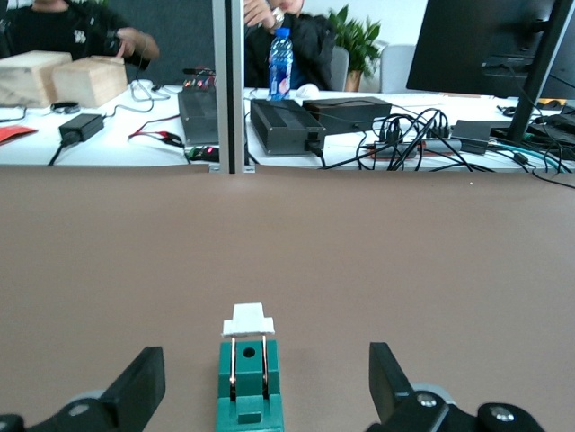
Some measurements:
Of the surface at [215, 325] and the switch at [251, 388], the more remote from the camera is the surface at [215, 325].
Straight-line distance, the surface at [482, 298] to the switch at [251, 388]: 27.0 cm.
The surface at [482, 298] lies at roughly 36.6 cm from the camera.
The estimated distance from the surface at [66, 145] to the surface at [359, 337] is 63.2 cm.
